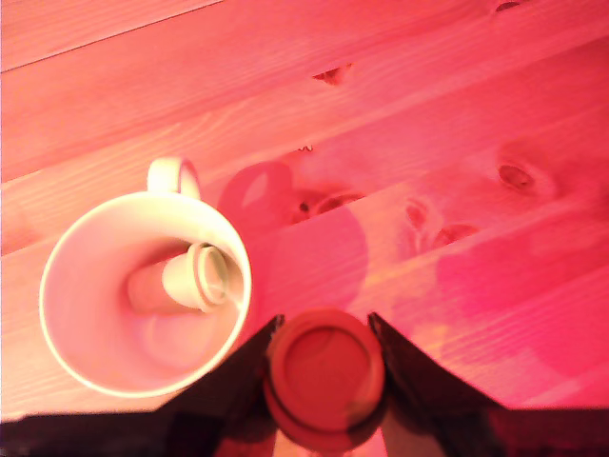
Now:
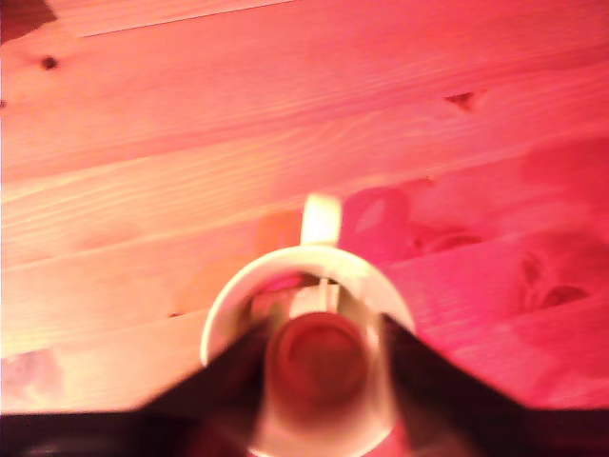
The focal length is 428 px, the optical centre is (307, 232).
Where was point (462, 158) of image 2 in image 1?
[337, 125]
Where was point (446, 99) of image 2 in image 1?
[314, 77]
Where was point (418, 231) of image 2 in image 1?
[302, 197]
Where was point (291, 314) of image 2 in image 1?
[162, 278]
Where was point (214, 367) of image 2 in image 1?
on the gripper
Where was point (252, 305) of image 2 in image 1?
[130, 278]
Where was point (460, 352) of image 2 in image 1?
[353, 304]
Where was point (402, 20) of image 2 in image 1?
[267, 18]
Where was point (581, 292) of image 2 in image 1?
[471, 228]
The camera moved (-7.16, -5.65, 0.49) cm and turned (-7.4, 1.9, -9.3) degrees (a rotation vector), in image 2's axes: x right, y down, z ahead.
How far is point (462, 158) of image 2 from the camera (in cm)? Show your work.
In image 1: (337, 125)
Lens distortion: small
Corrected for the turn = (337, 125) rotated by (7.4, -1.9, 9.3) degrees = (346, 70)
Shift in x = 346 - 462 = -116 px
Pixels from centre = 346 - 307 = 39 px
Depth = (focal length * move right - pixels from centre * move ahead) / shift = (428 * (-7.16) - 39 * 0.49) / (-116) = (-3064.48 - 19.11) / (-116) = -3083.59 / (-116) = 26.6 cm
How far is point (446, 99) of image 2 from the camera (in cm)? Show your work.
In image 1: (314, 77)
Lens distortion: small
Corrected for the turn = (314, 77) rotated by (7.4, -1.9, 9.3) degrees = (331, 14)
Shift in x = 331 - 446 = -115 px
Pixels from centre = 331 - 307 = 24 px
Depth = (focal length * move right - pixels from centre * move ahead) / shift = (428 * (-7.16) - 24 * 0.49) / (-115) = (-3064.48 - 11.76) / (-115) = -3076.24 / (-115) = 26.7 cm
